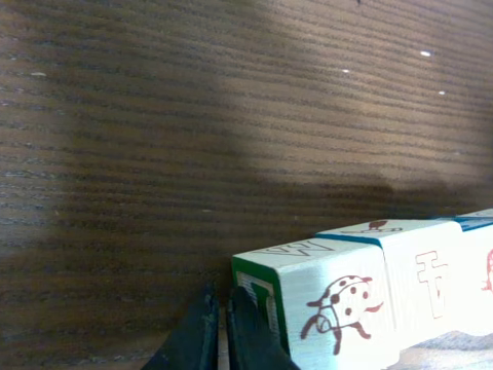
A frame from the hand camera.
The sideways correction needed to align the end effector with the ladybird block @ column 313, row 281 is 2 cm to the right.
